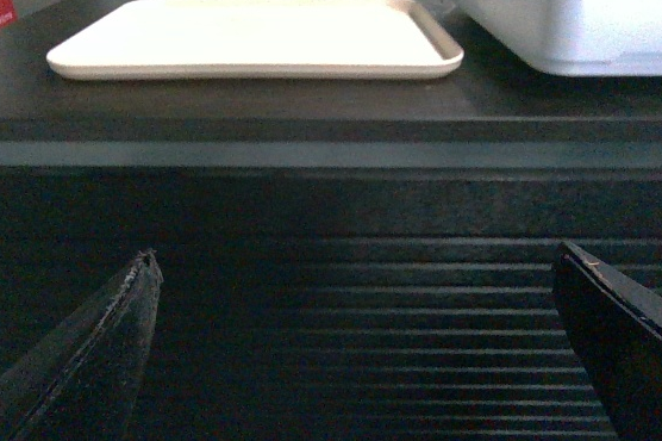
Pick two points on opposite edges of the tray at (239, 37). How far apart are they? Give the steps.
Actual span ≈ 31.2 cm
Edge pixels: (69, 38), (450, 37)
Apparent span = √((450 - 69)² + (38 - 37)²) = 381 px
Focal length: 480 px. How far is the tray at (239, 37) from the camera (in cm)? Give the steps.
Depth = focal length × actual span / apparent span = 480 × 31.2 / 381 = 39.3 cm
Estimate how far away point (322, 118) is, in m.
0.288
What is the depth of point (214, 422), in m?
0.423
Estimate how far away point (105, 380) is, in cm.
7.8
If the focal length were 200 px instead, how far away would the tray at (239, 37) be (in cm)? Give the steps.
Depth = focal length × actual span / apparent span = 200 × 31.2 / 381 = 16.4 cm
